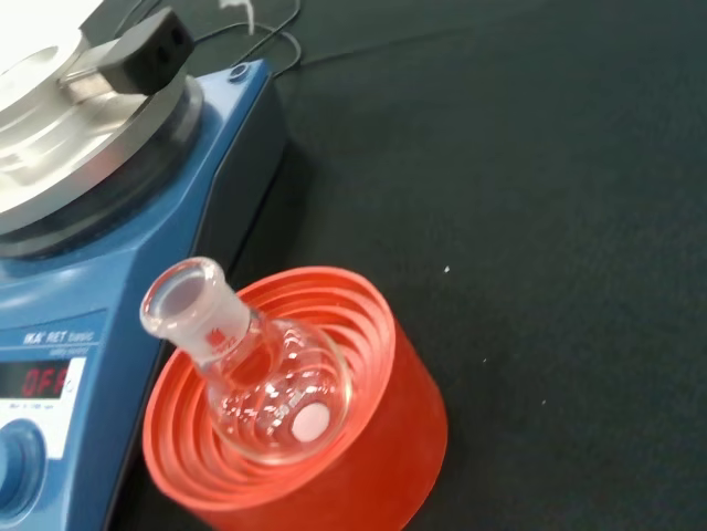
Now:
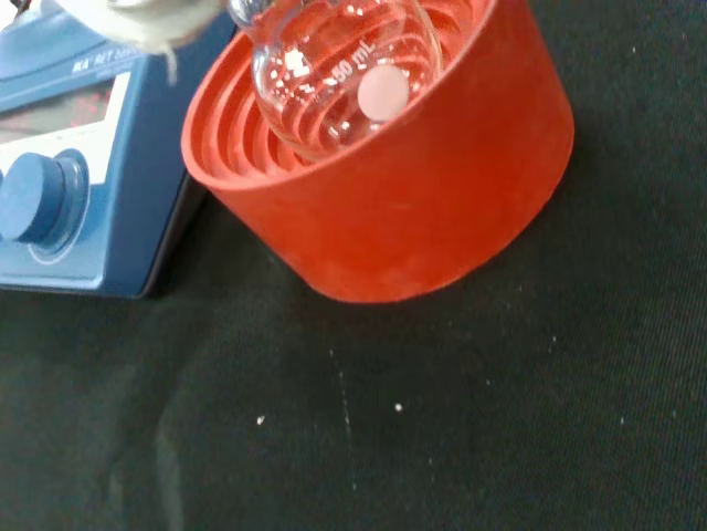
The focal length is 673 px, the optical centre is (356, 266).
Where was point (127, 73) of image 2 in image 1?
[82, 358]
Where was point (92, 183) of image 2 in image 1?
[49, 456]
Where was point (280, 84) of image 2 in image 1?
[231, 412]
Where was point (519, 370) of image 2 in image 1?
out of view
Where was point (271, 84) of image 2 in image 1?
[223, 411]
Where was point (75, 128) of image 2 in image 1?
[29, 400]
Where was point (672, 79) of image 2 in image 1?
[511, 390]
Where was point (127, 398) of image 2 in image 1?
out of view
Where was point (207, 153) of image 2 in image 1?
[166, 456]
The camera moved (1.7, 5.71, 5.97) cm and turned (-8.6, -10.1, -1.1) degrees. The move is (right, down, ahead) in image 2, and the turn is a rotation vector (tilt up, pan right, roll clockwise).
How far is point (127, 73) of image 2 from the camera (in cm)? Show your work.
Same point in image 1: (82, 358)
Lens distortion: small
Without the rotation = (82, 358) rotated by (8.6, 10.1, 1.1) degrees = (213, 250)
Shift in y = 250 - 73 = 177 px
Pixels from centre = 250 - 266 = -16 px
Depth = (focal length * move down - pixels from centre * move ahead) / shift = (673 * 5.71 - (-16) * 5.97) / 177 = (3842.83 - (-95.52)) / 177 = 3938.35 / 177 = 22.3 cm
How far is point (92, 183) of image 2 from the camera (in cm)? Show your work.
Same point in image 1: (49, 456)
Lens distortion: small
Without the rotation = (49, 456) rotated by (8.6, 10.1, 1.1) degrees = (187, 338)
Shift in y = 338 - 183 = 155 px
Pixels from centre = 338 - 266 = 72 px
Depth = (focal length * move down - pixels from centre * move ahead) / shift = (673 * 5.71 - 72 * 5.97) / 155 = (3842.83 - 429.84) / 155 = 3412.99 / 155 = 22.0 cm
